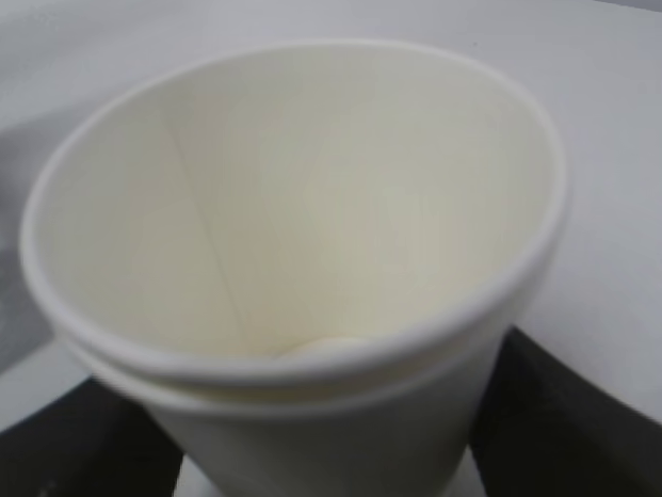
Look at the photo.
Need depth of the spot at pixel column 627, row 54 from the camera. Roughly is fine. 28 centimeters
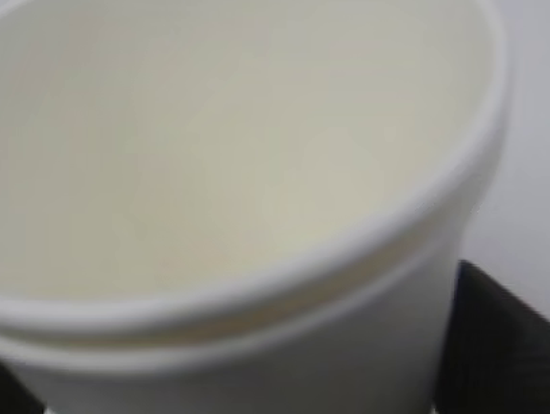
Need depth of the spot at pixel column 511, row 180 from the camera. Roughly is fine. 19 centimeters
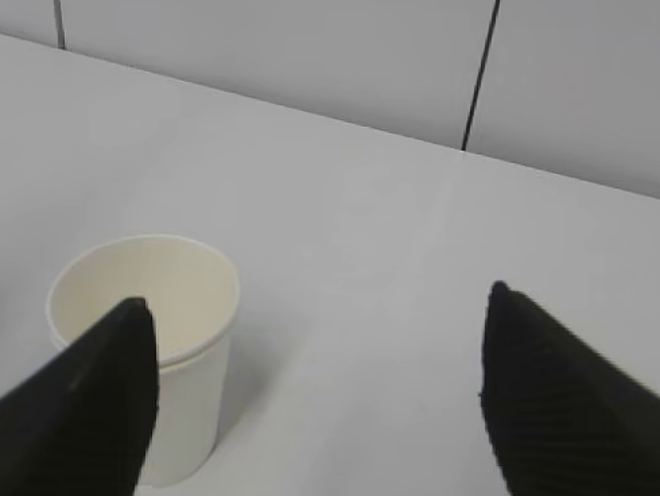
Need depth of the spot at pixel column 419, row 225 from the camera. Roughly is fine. 46 centimeters
